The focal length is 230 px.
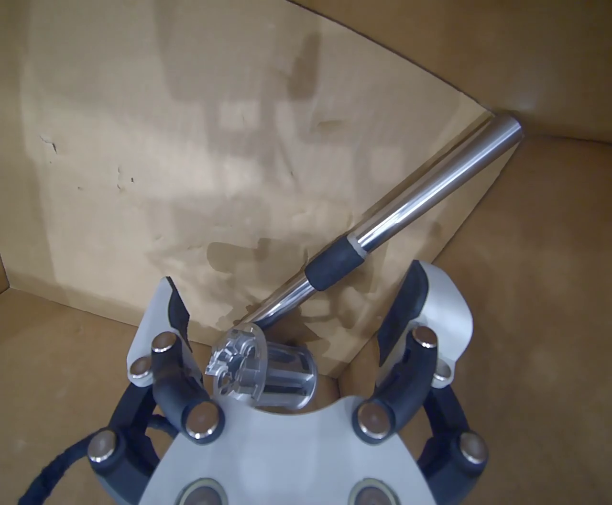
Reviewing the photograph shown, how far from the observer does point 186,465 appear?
0.194ft

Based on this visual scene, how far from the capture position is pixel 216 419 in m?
0.062

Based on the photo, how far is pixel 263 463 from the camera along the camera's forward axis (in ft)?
0.195

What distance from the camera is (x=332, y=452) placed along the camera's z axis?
0.061 meters

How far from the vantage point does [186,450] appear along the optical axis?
0.202ft

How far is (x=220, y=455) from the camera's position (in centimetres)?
6.0

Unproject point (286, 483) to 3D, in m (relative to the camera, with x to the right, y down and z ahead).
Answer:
(-0.003, 0.057, 0.057)

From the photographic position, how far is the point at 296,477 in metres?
0.058

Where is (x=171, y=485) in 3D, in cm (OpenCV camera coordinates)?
(-3.2, 5.8, 5.6)

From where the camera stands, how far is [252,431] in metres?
0.064

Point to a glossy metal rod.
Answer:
(431, 186)
